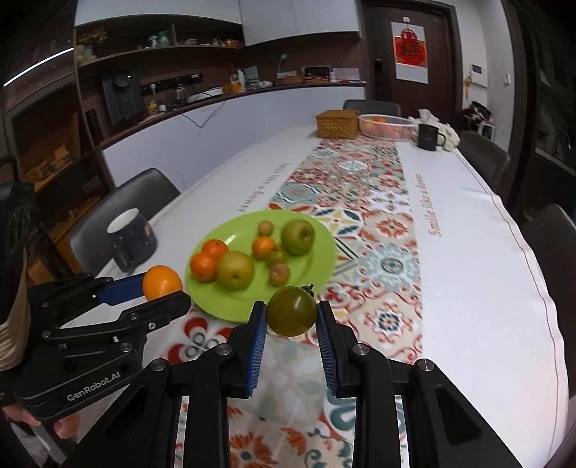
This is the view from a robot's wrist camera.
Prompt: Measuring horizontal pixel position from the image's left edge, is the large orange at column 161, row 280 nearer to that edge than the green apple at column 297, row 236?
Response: yes

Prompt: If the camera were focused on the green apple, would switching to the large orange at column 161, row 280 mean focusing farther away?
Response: no

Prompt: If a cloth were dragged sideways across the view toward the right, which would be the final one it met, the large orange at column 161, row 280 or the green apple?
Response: the green apple

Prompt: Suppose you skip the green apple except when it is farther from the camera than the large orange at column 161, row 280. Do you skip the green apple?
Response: no

